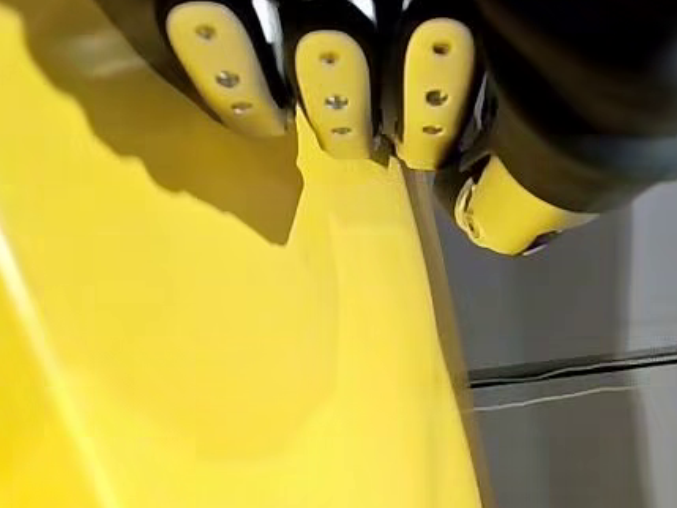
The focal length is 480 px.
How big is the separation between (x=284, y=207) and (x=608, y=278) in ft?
2.428

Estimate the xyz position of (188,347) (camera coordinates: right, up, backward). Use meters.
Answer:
(-0.026, -0.016, -0.091)

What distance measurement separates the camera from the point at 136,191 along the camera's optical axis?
0.278 feet

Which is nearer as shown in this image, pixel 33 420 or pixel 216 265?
pixel 33 420

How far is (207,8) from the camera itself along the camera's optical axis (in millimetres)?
77

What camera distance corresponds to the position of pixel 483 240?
0.356 ft

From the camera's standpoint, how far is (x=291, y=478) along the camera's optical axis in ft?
0.374

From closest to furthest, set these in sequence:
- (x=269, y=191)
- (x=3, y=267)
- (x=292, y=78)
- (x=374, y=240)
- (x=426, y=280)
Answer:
(x=3, y=267) → (x=292, y=78) → (x=269, y=191) → (x=374, y=240) → (x=426, y=280)

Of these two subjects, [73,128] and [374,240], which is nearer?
[73,128]

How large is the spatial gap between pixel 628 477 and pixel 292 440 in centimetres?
95.1

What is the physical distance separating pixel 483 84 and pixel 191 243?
6.3 cm

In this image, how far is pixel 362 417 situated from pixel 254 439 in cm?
5.5

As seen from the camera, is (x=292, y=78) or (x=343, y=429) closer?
(x=292, y=78)

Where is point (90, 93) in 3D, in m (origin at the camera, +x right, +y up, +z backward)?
(-0.038, 0.025, -0.079)

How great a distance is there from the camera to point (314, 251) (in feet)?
0.468

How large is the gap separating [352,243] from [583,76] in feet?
0.386

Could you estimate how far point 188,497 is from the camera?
0.086 m

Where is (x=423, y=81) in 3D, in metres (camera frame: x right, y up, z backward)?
(0.016, 0.032, -0.084)

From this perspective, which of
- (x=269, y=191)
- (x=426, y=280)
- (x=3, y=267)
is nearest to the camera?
(x=3, y=267)

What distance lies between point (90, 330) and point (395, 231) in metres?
0.153

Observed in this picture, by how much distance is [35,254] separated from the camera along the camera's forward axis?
2.65 inches

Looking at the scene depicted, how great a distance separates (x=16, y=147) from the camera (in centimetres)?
6.7

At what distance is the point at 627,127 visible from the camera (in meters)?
0.058
